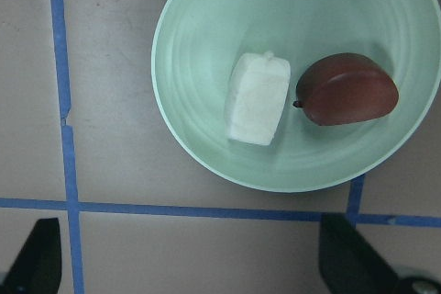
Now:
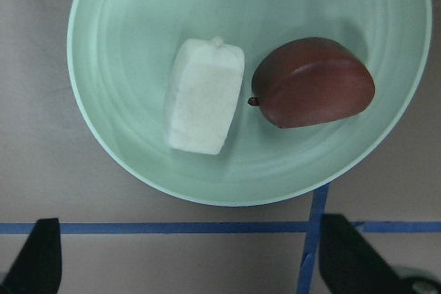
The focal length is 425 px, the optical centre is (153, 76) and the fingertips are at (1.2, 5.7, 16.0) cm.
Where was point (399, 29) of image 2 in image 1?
[419, 48]
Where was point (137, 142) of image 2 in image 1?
[201, 136]
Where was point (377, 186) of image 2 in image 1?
[407, 183]
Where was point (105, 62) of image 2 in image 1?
[178, 71]
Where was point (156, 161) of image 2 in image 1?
[216, 152]
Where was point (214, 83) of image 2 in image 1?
[266, 87]
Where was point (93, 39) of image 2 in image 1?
[169, 51]
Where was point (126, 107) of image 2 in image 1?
[192, 107]
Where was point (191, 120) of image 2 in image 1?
[248, 116]
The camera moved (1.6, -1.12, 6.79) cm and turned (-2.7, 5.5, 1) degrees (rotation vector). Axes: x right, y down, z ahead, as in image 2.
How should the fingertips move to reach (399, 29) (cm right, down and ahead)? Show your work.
Same point in image 1: (419, 48)
Lens distortion: small
Corrected for the turn = (419, 48) rotated by (2.7, -5.5, -1) degrees = (366, 26)
Shift in x = 366 − 399 = -33 px
Pixels from centre = 366 − 153 = 213 px
Depth = (focal length × move right − pixels from centre × move ahead) ÷ shift = (425 × 1.6 − 213 × 6.79) ÷ (-33) = (680 − 1446.27) ÷ (-33) = -766.27 ÷ (-33) = 23.2 cm
Right of the camera = (x − centre x) × depth ÷ focal length = (399 − 153) × 23.2 ÷ 425 = 13.4 cm
Down from the camera = (y − centre y) × depth ÷ focal length = (29 − 76) × 23.2 ÷ 425 = -2.6 cm
From the fingertips = (right, down, depth) − fingertips = (13.4, -2.6, 23.2) − (1.2, 5.7, 16.0) = (12.2, -8.3, 7.2) cm
Between the fingers? no
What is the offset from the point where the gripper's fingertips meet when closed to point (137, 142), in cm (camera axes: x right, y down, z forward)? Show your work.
Same point in image 1: (201, 136)
Lens distortion: small
Corrected for the turn = (201, 136) rotated by (2.7, -5.5, -1) degrees = (161, 115)
Shift in y = 115 − 142 = -27 px
Pixels from centre = 115 − 76 = 39 px
Depth = (focal length × move down − pixels from centre × move ahead) ÷ shift = (425 × (-1.12) − 39 × 6.79) ÷ (-27) = (-476 − 264.81) ÷ (-27) = -740.81 ÷ (-27) = 27.4 cm
Right of the camera = (x − centre x) × depth ÷ focal length = (137 − 153) × 27.4 ÷ 425 = -1.0 cm
Down from the camera = (y − centre y) × depth ÷ focal length = (142 − 76) × 27.4 ÷ 425 = 4.3 cm
From the fingertips = (right, down, depth) − fingertips = (-1.0, 4.3, 27.4) − (1.2, 5.7, 16.0) = (-2.2, -1.4, 11.4) cm
Between the fingers? no
